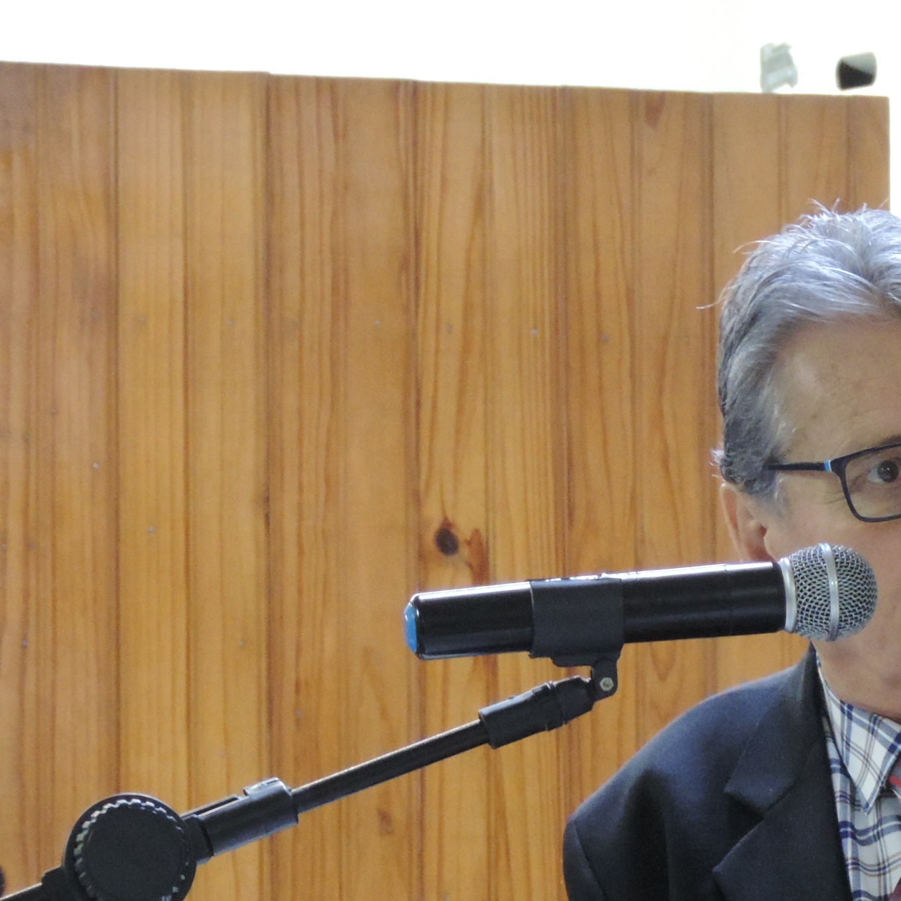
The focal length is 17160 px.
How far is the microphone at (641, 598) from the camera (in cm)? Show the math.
Opposite edges: (404, 635), (875, 586)
Real size parallel to the image plane: about 24.8 cm
Size in pixels = sqrt((875 - 404)^2 + (635 - 586)^2) = 474 px
Distance from the camera = focal length * real size / size in pixels = 17160 * 24.8 / 474 = 897.8 cm
